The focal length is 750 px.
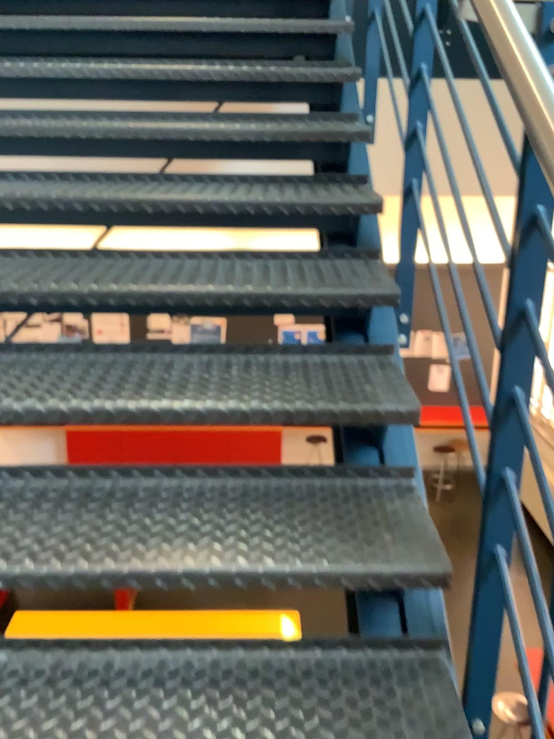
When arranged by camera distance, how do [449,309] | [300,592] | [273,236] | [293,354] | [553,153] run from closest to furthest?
1. [553,153]
2. [300,592]
3. [449,309]
4. [293,354]
5. [273,236]

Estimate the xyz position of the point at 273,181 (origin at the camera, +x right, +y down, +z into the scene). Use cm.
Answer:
(-1, -55, 219)

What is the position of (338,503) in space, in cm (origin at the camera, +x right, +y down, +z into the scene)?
(12, 26, 145)

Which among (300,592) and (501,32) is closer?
(501,32)

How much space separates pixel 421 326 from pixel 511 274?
0.58 meters

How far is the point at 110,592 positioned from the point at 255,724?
0.31m

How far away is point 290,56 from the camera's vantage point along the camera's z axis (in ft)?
8.91

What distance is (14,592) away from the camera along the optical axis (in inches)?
49.0

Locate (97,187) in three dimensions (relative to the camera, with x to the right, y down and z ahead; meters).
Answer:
(-0.52, -0.52, 2.13)

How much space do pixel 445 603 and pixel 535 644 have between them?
0.27 m

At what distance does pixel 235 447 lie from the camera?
64.6 inches

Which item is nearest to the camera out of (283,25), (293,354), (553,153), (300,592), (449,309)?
(553,153)

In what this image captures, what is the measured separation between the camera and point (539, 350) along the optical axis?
1072 mm

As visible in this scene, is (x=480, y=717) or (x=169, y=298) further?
(x=169, y=298)

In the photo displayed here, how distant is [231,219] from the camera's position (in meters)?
2.05

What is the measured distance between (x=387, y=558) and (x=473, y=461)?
222mm

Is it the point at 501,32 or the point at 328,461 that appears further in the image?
the point at 328,461

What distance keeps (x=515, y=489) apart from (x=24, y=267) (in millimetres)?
1231

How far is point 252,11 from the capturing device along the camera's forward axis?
9.66 feet

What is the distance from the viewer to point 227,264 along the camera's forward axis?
1862 millimetres

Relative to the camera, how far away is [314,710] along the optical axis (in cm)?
116

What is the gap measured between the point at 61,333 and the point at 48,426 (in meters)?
0.35

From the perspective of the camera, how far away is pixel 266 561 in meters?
1.27
